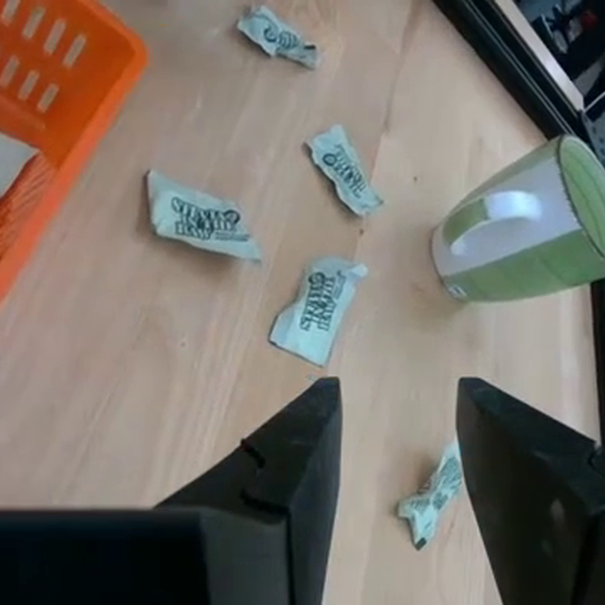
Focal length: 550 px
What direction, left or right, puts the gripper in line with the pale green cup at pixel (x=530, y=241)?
Right.
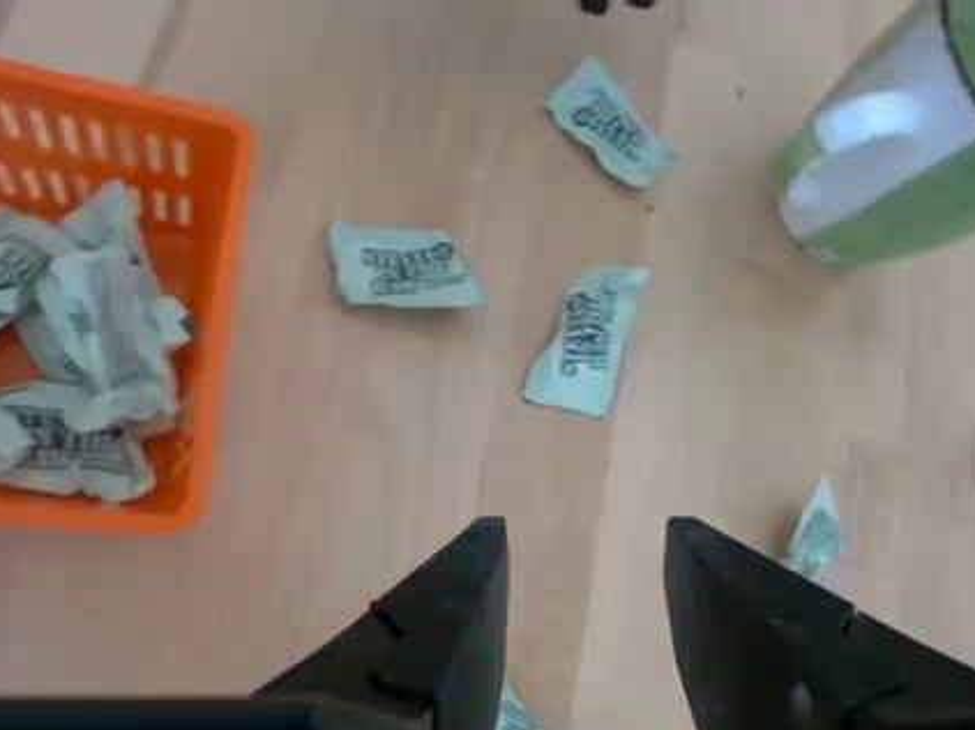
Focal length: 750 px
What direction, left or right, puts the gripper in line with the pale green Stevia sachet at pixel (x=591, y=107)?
Right.
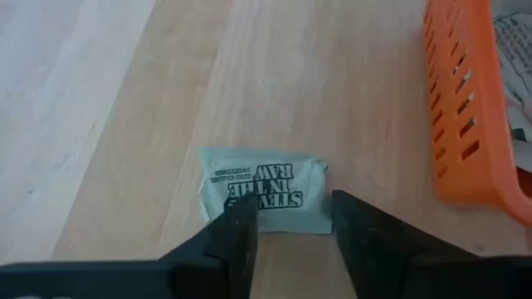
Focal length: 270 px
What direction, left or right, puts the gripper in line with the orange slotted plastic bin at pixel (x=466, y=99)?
Right.
